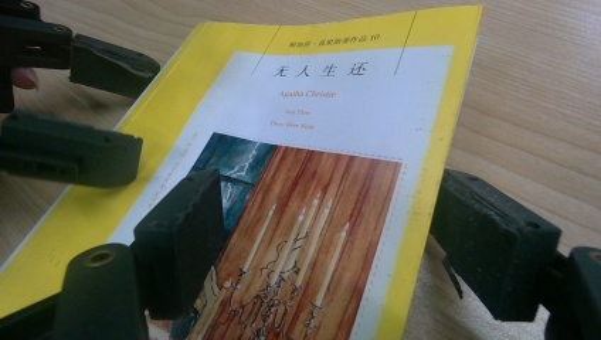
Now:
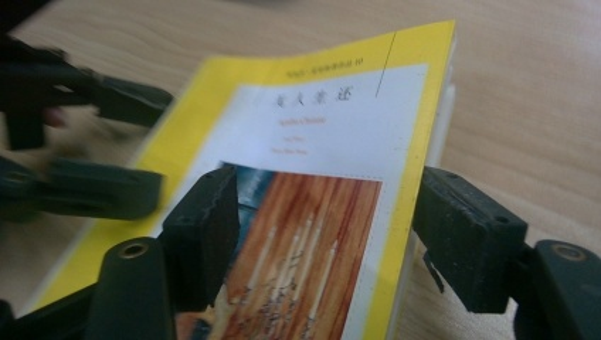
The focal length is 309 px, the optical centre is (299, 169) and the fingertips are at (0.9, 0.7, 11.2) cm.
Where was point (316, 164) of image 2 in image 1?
[325, 140]
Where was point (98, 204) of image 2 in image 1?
[65, 166]
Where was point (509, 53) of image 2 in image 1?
[525, 31]
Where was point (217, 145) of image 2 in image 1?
[209, 115]
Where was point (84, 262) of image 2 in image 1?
[51, 236]
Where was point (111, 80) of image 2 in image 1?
[86, 38]
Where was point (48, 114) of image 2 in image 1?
[19, 75]
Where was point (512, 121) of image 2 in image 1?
[528, 102]
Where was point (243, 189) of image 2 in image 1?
[237, 164]
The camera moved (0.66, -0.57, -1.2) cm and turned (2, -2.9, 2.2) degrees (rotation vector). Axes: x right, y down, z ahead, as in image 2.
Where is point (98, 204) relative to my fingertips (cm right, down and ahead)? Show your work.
Same point in image 1: (65, 166)
Lens distortion: small, but the shift is too small to rely on once the turn is undone
Depth by eye ≈ 12.2 cm
Right of the camera = (x - centre x) * depth / focal length = (98 - 299) * 12.2 / 309 = -7.9 cm
Down from the camera = (y - centre y) * depth / focal length = (204 - 169) * 12.2 / 309 = 1.4 cm
From the fingertips = (right, down, depth) - fingertips = (-7.9, 1.4, 12.2) - (0.9, 0.7, 11.2) = (-8.8, 0.7, 1.0) cm
Would closing now pinch that exact spot? no
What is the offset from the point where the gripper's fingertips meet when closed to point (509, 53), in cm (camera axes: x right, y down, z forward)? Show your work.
Same point in image 1: (525, 31)
Lens distortion: small
Corrected for the turn = (525, 31) rotated by (-2, 2.9, -2.2) degrees = (541, 30)
Disparity in x = 541 - 509 = 32 px
Pixels from centre = 541 - 299 = 242 px
Depth = (focal length * move right - pixels from centre * move ahead) / disparity = (309 * 0.66 - 242 * (-1.2)) / 32 = (203.94 - (-290.4)) / 32 = 494.34 / 32 = 15.4 cm
Right of the camera ≈ 10.6 cm
Down from the camera ≈ -5.9 cm
From the fingertips = (right, down, depth) - fingertips = (10.6, -5.9, 15.4) - (0.9, 0.7, 11.2) = (9.7, -6.6, 4.2) cm
Would closing now pinch that exact spot? no
